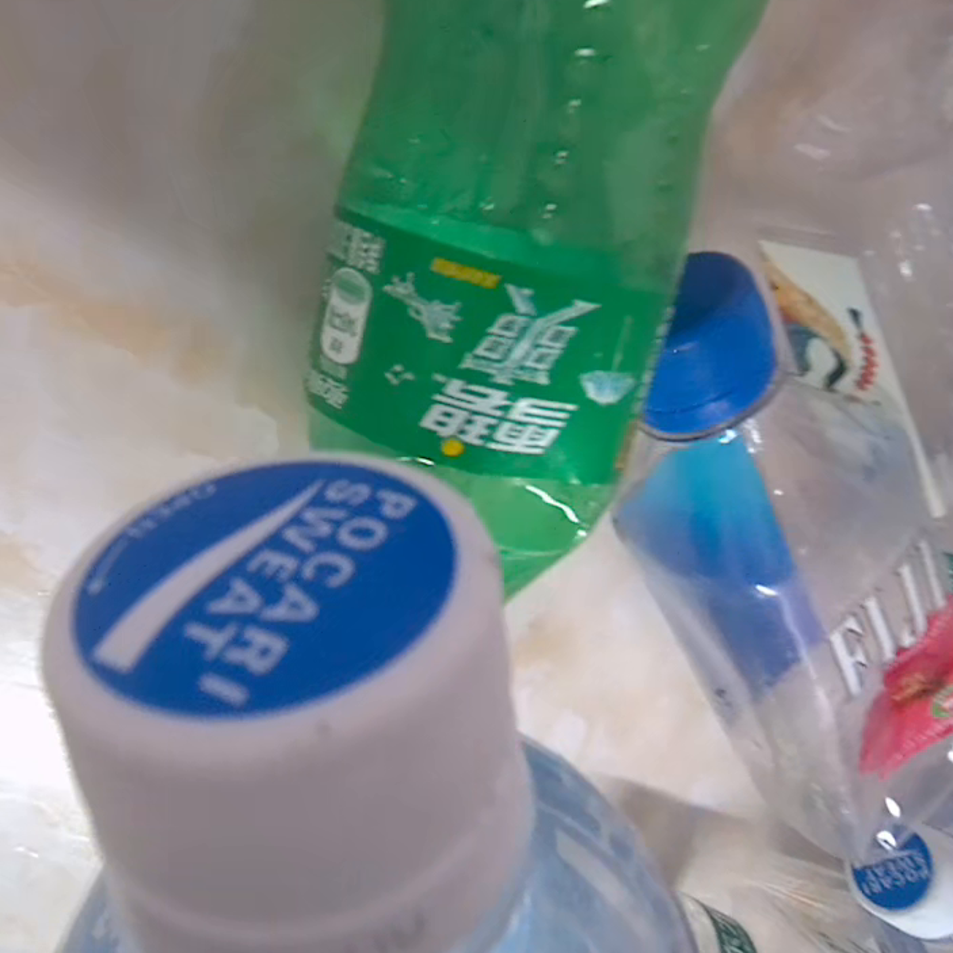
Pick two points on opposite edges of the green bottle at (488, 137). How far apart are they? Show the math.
Actual size: about 5.3 cm
Edges: (365, 114), (695, 178)
Apparent size = sqrt((695 - 365)^2 + (178 - 114)^2) = 336 px
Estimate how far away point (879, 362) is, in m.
0.191
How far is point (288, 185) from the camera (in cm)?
17.5
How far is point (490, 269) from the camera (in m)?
0.135
